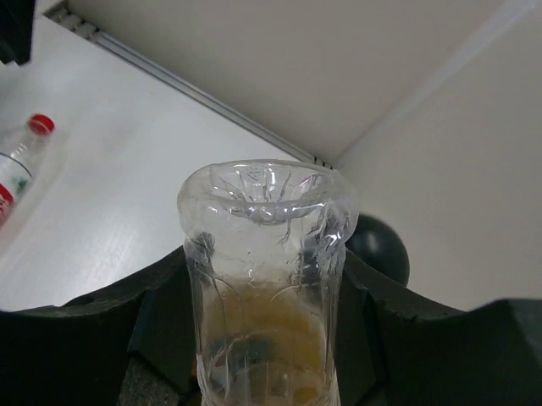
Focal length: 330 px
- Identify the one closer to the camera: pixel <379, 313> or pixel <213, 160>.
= pixel <379, 313>
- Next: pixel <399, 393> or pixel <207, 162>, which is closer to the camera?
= pixel <399, 393>
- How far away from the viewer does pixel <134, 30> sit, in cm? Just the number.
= 73
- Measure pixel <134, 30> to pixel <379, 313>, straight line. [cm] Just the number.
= 85
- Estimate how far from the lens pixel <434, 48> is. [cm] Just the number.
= 70
